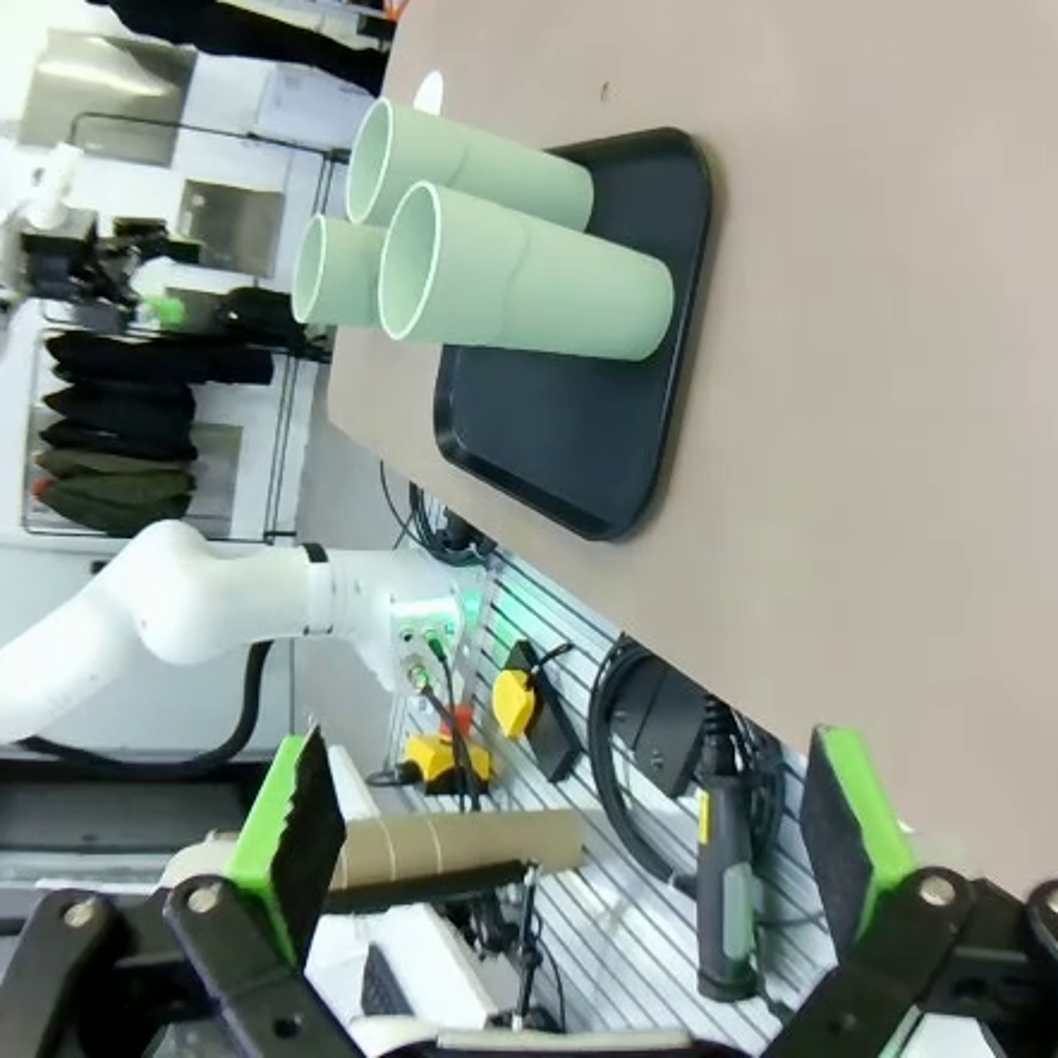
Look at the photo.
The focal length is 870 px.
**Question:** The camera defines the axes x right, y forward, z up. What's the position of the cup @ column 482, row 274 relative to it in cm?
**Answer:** (-3.3, 43.5, 12.1)

